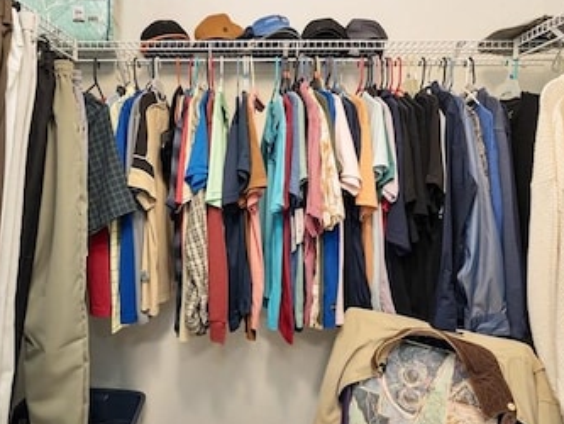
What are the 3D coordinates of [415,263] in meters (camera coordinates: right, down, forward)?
(0.46, 0.17, 1.54)

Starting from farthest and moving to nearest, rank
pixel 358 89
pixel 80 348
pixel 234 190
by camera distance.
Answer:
pixel 358 89
pixel 234 190
pixel 80 348

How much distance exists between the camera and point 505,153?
145cm

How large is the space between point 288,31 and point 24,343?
1267 millimetres

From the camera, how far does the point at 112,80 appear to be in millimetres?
1783

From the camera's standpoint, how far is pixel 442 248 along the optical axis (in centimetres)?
147

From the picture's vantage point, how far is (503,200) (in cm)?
145

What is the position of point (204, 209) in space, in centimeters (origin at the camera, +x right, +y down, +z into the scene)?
(-26, -2, 147)

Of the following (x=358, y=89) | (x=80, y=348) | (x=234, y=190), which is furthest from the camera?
(x=358, y=89)

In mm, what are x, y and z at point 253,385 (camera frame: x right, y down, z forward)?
(-128, 734, 1959)

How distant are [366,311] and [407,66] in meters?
0.99

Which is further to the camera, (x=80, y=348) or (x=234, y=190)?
(x=234, y=190)

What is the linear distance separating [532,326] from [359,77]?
3.40ft

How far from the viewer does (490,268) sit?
1423mm

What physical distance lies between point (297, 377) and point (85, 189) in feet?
4.19

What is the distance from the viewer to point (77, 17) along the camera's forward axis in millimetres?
1489

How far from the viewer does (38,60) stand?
3.51ft

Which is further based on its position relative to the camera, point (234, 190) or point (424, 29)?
point (424, 29)

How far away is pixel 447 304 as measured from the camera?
1464 millimetres

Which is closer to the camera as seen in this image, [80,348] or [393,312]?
[80,348]

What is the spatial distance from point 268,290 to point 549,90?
1046 millimetres

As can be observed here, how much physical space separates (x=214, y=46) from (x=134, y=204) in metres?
0.66

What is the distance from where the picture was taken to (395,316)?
149 centimetres
